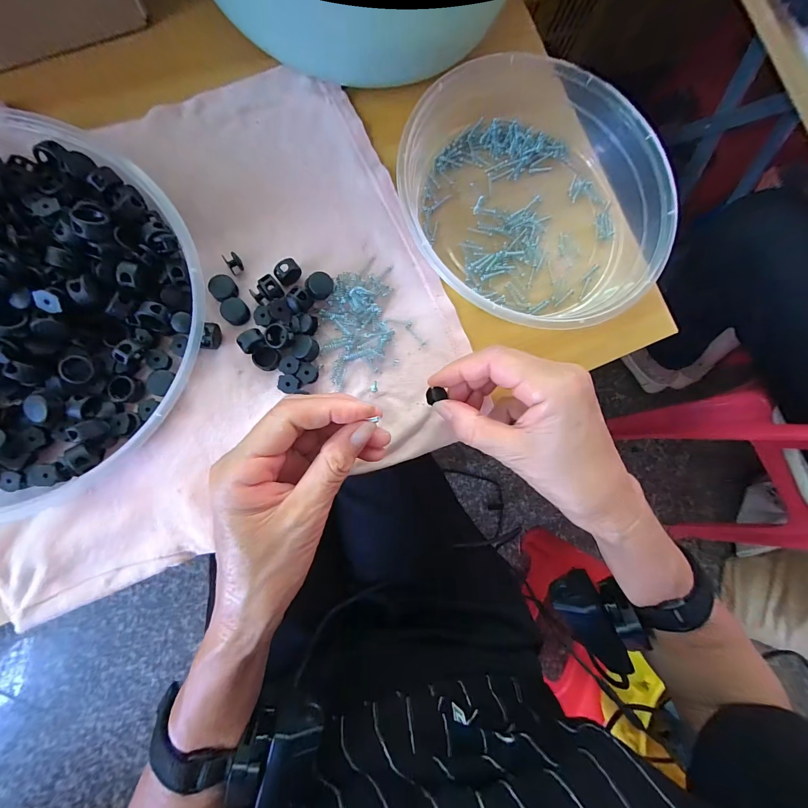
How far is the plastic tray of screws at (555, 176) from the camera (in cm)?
26.3
